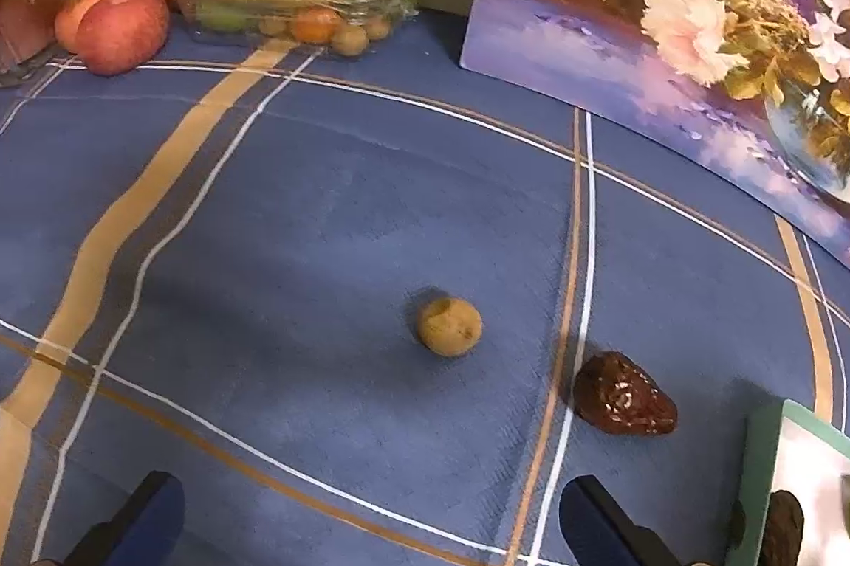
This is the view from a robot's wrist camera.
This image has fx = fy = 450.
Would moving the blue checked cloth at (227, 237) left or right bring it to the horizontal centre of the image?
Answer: right
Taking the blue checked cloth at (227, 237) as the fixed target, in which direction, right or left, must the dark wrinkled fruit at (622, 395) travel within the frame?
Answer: left
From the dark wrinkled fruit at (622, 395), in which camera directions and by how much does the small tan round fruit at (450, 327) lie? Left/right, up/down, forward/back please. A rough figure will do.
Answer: left: 7 centimeters, up: 3 centimeters, forward: 2 centimeters
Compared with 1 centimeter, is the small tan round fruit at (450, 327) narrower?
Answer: no
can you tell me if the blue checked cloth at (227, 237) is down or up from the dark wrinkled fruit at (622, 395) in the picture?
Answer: up
